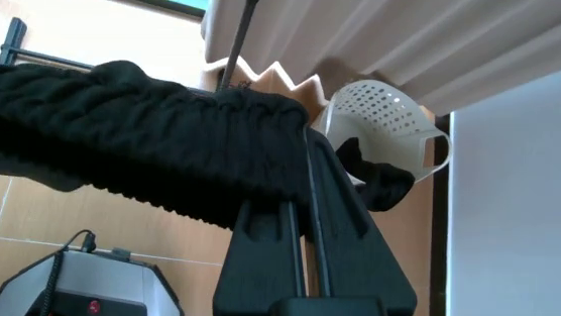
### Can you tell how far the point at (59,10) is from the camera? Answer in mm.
1109 mm.

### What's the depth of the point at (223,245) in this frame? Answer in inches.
46.2 in.

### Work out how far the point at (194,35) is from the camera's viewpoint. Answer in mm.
Roughly 1214 mm.

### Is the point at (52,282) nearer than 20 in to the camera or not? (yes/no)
no

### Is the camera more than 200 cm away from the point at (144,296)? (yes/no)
no

